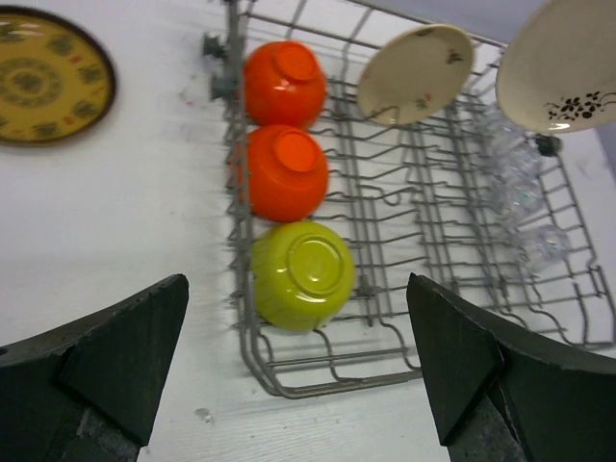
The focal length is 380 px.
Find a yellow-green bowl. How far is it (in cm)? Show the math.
Pixel: (302, 262)
Edges: (303, 221), (303, 330)
Size in pixels = 330 - 221 = 109 px
True size ≈ 10.4 cm
Distance = focal length × true size / size in pixels = 380 × 10.4 / 109 = 36.3 cm
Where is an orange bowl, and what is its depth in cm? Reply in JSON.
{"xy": [285, 82], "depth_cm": 40.3}
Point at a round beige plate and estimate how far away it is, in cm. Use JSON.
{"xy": [418, 72], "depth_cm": 47.5}
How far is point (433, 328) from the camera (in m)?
0.12
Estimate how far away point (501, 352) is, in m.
0.07
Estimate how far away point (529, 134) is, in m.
0.56
